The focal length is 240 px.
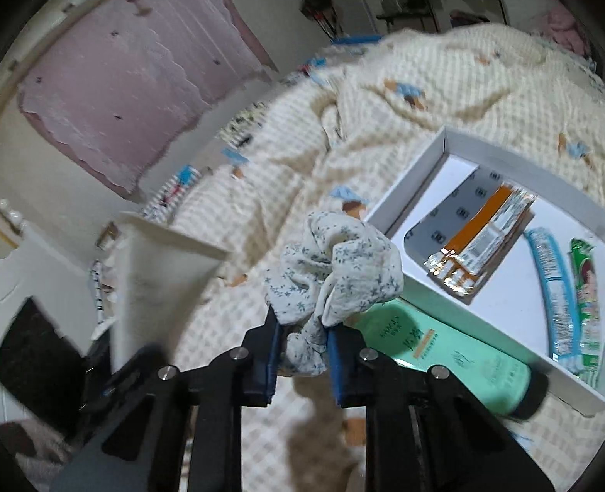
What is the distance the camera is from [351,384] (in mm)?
65

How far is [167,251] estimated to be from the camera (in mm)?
100

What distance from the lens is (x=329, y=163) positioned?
0.915 feet

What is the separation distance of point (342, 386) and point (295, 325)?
40 millimetres

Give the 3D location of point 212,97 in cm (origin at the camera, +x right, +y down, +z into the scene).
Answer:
(-56.6, -93.5, 121.1)

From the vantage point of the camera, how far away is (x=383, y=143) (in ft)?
0.914

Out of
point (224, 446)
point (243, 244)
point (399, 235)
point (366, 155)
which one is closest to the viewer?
point (224, 446)

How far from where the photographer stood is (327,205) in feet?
0.782

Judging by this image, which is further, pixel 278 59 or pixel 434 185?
pixel 278 59

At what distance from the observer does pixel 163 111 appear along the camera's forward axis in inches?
41.33

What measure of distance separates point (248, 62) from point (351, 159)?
4.997ft

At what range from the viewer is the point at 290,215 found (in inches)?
13.00

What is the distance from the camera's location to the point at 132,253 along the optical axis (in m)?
0.091

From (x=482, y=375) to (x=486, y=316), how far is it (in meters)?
0.056

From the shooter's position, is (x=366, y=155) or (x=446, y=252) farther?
(x=366, y=155)

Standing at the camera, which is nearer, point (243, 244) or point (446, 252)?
point (446, 252)

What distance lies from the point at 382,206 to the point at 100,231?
1.583 meters

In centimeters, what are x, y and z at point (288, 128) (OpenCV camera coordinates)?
(-2.3, -19.1, 35.4)

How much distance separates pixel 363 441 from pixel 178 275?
157 millimetres

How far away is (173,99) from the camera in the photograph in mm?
1050

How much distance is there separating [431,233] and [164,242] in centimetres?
18.3

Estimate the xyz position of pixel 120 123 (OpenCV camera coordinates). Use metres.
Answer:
(-1.017, -0.690, 0.903)

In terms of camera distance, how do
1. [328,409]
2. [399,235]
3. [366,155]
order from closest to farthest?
[328,409] < [399,235] < [366,155]
